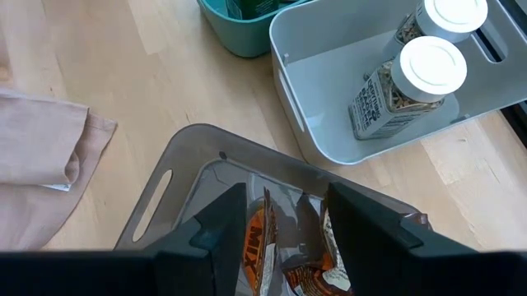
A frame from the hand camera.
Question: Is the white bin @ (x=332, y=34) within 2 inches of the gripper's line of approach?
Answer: no

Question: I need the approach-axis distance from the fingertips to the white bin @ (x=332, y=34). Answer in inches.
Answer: 7.9 inches along the approach axis.

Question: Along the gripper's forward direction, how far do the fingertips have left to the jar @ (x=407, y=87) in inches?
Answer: Looks like 3.4 inches.

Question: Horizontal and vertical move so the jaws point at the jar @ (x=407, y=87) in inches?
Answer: The move is 3.4 inches right and 1.2 inches up.

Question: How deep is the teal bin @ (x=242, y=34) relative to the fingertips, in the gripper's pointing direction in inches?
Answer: Around 6.5 inches to go.

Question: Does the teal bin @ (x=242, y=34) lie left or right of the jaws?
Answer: Left, that's it.

